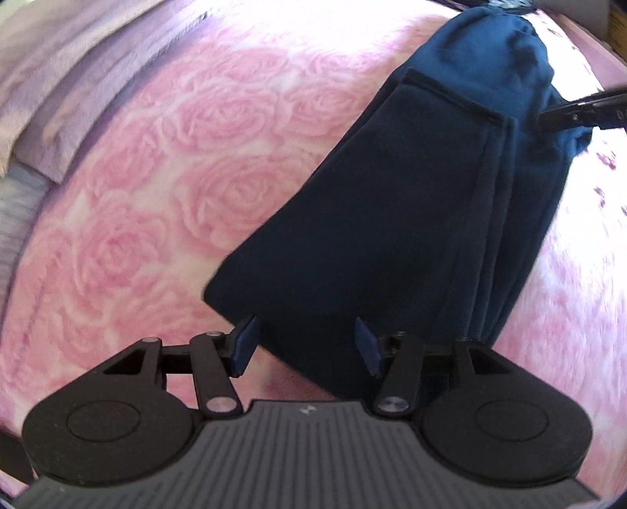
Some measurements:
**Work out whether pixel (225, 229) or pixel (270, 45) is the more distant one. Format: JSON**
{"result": "pixel (270, 45)"}

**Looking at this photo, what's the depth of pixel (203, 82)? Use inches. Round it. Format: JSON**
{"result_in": 14}

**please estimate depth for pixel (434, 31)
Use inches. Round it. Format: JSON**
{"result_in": 14}

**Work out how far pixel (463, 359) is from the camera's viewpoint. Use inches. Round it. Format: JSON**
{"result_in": 3}

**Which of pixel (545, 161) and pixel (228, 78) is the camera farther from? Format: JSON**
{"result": "pixel (228, 78)"}

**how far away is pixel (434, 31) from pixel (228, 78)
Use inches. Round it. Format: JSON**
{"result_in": 14}

